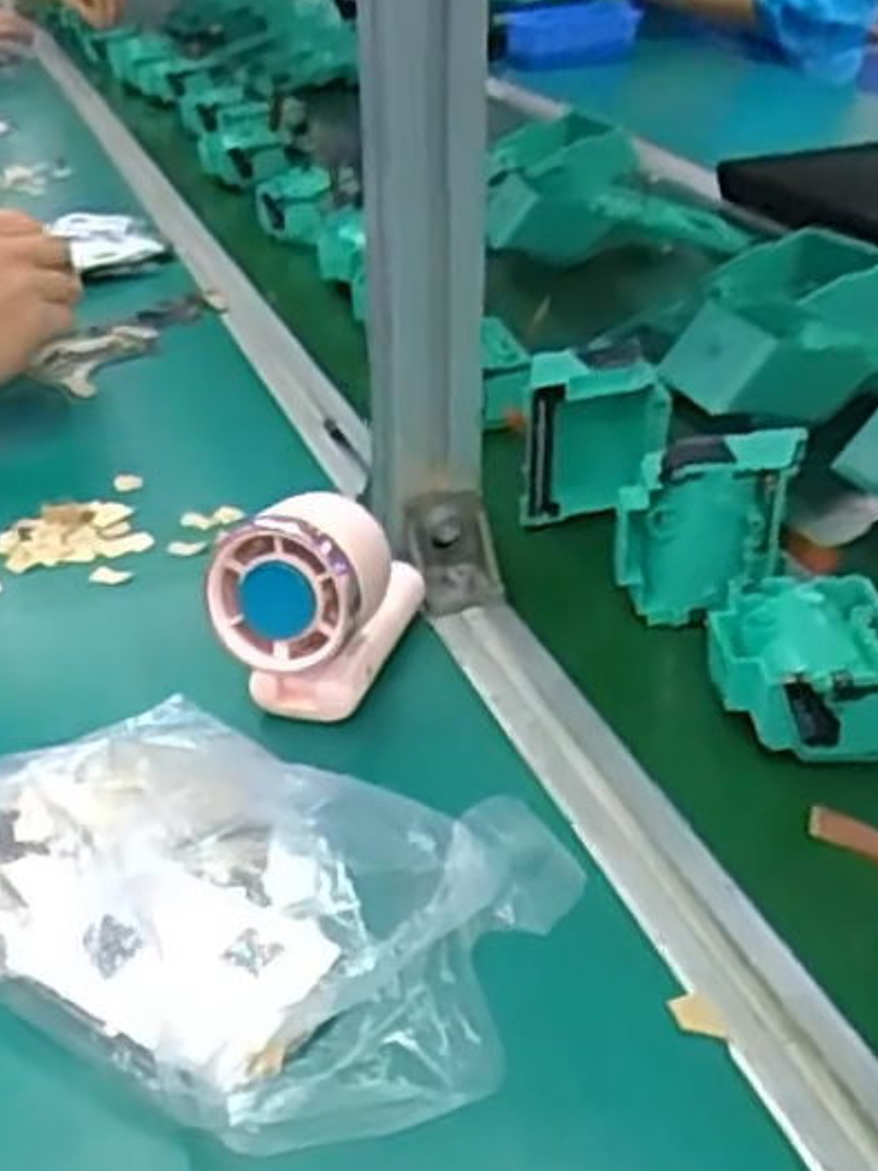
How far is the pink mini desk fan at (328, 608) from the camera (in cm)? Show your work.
Edges: (314, 492), (314, 724)
True size ≈ 9.2 cm
Size in the image = 724 - 492 = 232 px
Focal length ≈ 1400 px
Depth = focal length · true size / size in the image = 1400 · 9.2 / 232 = 55.5 cm
